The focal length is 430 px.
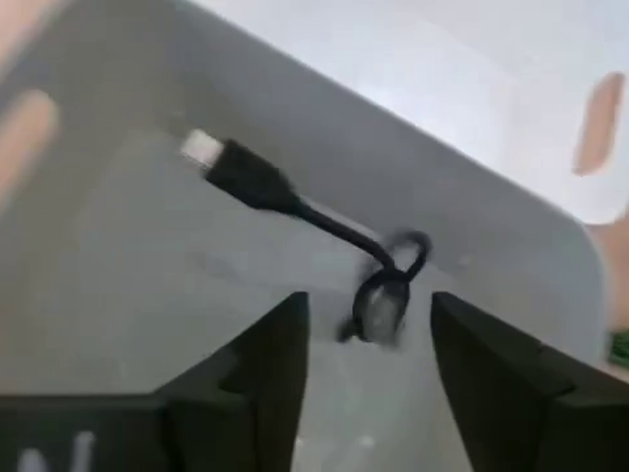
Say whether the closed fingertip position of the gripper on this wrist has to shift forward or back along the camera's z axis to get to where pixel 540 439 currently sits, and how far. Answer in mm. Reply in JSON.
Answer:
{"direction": "back", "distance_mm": 49}

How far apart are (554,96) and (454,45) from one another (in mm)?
66

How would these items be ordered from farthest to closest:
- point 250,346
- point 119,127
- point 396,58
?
point 396,58 > point 119,127 > point 250,346

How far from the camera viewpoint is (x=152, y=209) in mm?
184

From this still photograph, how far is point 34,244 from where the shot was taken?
0.147 meters

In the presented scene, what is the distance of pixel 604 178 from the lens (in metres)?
0.174

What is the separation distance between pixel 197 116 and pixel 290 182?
0.046m

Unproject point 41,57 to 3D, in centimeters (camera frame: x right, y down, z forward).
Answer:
(-7.1, -4.6, 11.3)

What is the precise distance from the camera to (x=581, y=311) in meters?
0.147

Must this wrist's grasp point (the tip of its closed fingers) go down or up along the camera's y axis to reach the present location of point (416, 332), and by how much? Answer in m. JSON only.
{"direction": "down", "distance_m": 0.026}

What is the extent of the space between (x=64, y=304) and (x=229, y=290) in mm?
63

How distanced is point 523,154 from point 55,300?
240mm

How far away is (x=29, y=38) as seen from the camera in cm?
10.8

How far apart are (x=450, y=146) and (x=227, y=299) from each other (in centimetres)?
11.0

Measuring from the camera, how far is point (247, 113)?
0.157 meters

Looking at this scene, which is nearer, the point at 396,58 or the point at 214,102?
the point at 214,102

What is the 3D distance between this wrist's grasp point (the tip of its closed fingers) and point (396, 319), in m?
0.091

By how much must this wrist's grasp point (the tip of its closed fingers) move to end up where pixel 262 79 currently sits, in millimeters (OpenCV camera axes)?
(-32, -71, 30)

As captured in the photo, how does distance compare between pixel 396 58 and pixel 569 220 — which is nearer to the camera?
pixel 569 220

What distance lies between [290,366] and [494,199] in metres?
0.104

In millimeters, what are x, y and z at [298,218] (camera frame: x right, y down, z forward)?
(-7, -8, 198)

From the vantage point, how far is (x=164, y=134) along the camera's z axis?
0.184m

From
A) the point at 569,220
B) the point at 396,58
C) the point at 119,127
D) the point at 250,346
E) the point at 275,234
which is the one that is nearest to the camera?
the point at 250,346

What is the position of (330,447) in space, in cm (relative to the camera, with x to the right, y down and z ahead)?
(0.7, 9.1, 18.0)

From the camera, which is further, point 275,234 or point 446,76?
point 446,76

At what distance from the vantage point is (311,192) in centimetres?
19.0

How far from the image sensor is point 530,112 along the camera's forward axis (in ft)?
0.816
